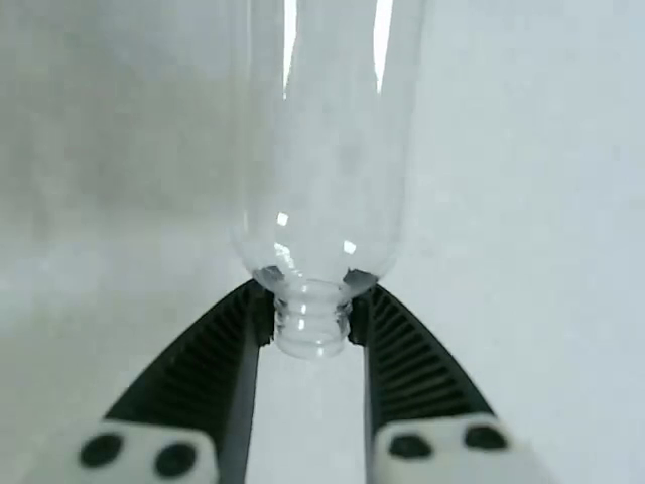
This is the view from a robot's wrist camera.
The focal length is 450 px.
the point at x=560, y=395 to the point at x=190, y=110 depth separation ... 9.4 centimetres
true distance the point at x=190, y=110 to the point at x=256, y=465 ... 12.6 centimetres
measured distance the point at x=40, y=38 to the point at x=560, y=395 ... 25.6 centimetres
